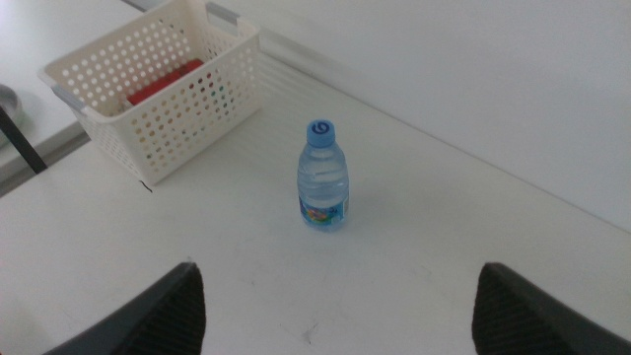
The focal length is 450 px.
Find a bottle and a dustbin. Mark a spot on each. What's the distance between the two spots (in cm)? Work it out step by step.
Bottle: at (323, 177), depth ≈ 50.4 cm
Dustbin: at (182, 124), depth ≈ 61.7 cm
Offset in the image plane ≈ 20.6 cm
Depth offset = 61.7 − 50.4 = 11.3 cm
Distance = √(offset in the image plane² + depth offset²) = √(20.6² + 11.3²) = 23.5 cm
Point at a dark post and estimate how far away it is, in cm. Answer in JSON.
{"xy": [18, 133], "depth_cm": 60.6}
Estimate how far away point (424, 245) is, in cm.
58.8
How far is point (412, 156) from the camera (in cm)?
69.2
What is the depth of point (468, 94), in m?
0.617
